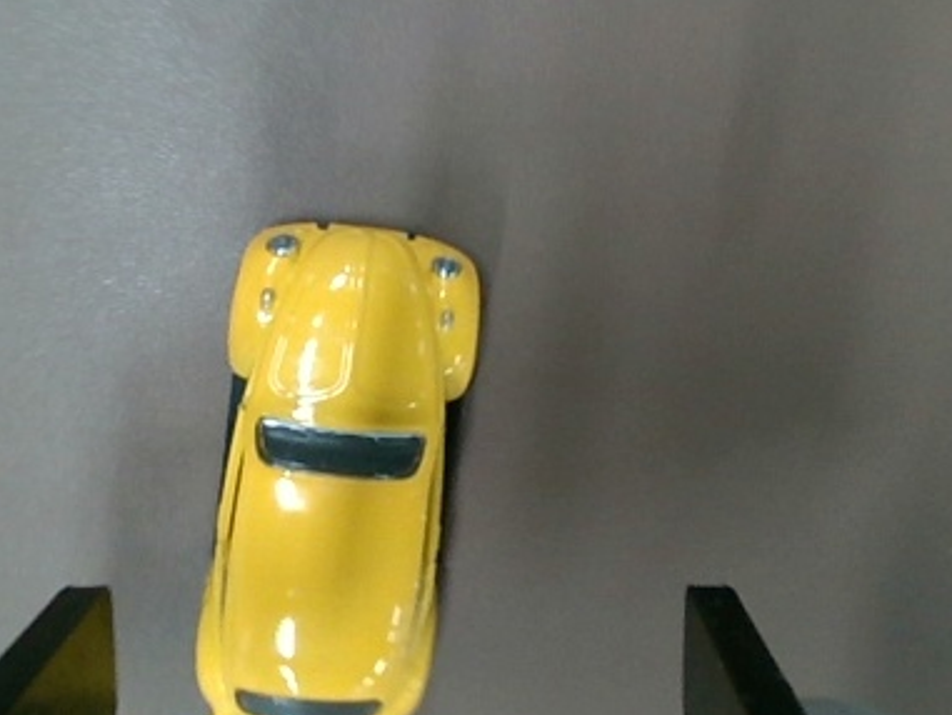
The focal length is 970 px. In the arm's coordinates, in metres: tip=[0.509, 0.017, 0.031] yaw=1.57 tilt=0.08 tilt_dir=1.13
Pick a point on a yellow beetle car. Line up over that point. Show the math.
Yellow beetle car: pixel (351, 333)
Going straight down, the gripper lands at: (401, 584)
Offset right in the image ≈ -0.008 m
Offset up in the image ≈ 0.044 m
Image right, in the arm's axes = (cos(yaw), sin(yaw)) = (cos(1.57), sin(1.57)) = (0.001, 1.000)
Image up, in the arm's axes = (-sin(yaw), cos(yaw)) = (-1.000, 0.001)
Move = offset right × image right + offset up × image up = -0.008 × (0.001, 1.000) + 0.044 × (-1.000, 0.001) = (-0.044, -0.008) m
Goal = tip + move = (0.509, 0.017) + (-0.044, -0.008) = (0.465, 0.009) m
Length of the move = √((-0.044)² + (-0.008)²) = 0.045 m
Lined up already (within 0.02 m)? 0.045 ≥ 0.02, so no
